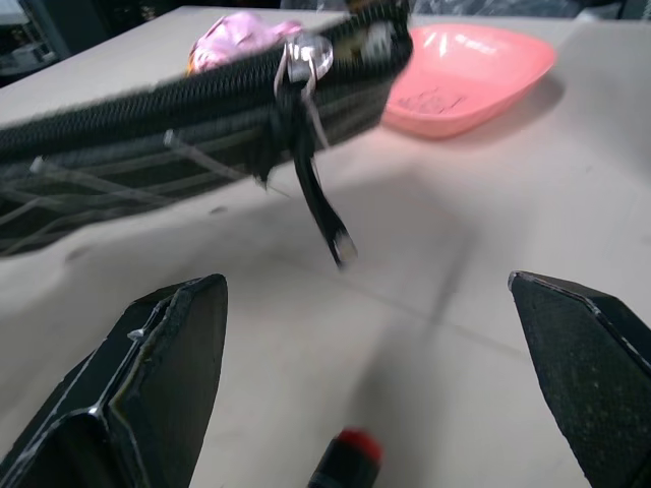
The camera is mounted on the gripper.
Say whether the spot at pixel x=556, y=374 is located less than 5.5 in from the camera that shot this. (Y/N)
Y.
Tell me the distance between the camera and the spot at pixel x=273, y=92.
It's about 4.6 in away.
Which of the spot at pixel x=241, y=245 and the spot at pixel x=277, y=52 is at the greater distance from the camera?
The spot at pixel x=241, y=245 lies farther out.
